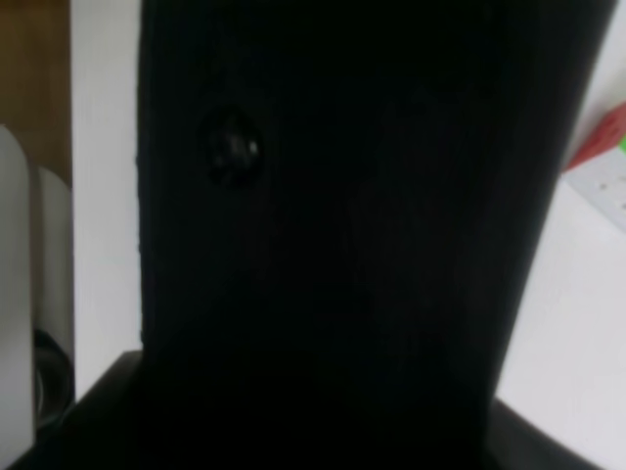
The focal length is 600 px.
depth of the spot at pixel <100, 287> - 12.5 inches
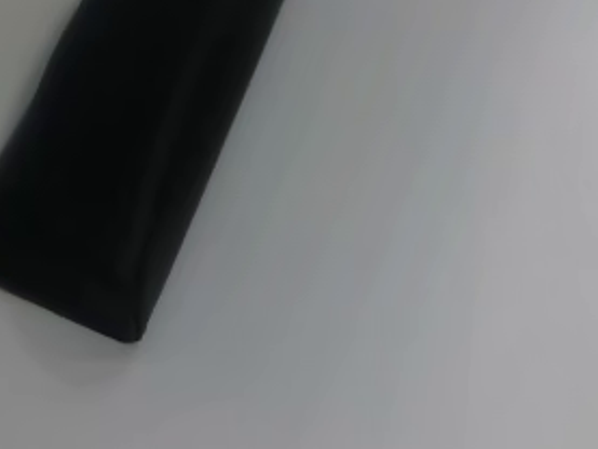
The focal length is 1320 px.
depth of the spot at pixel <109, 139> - 16.3 inches
